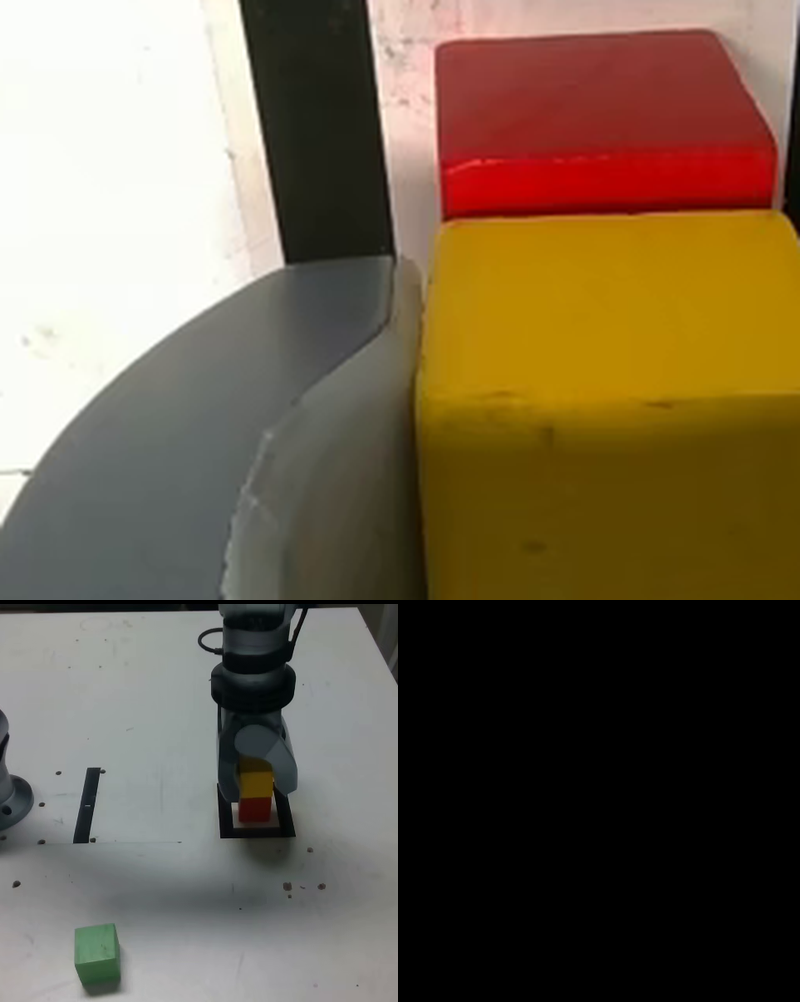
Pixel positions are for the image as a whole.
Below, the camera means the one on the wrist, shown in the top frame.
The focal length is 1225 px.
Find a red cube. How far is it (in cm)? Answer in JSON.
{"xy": [605, 120], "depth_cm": 15.1}
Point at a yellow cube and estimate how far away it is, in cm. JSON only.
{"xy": [630, 452], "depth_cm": 10.6}
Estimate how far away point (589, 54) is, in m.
0.169
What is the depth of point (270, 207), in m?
0.192
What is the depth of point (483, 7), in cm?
17.3
